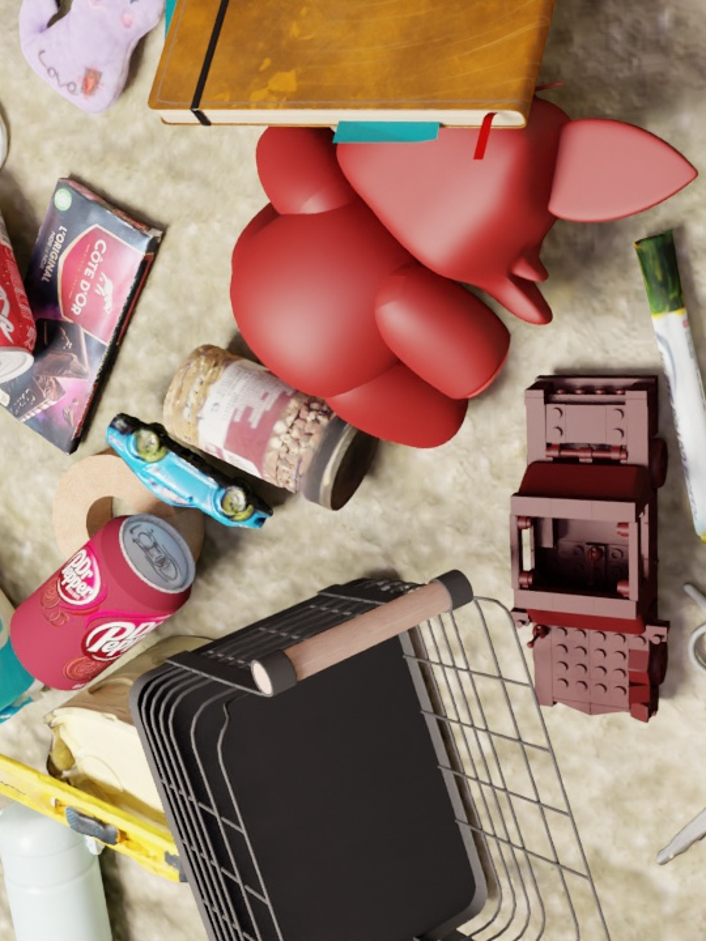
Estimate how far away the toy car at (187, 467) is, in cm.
67.5
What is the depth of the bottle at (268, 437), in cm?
64.5
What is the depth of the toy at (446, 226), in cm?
53.9
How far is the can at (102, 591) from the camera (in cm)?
69.7
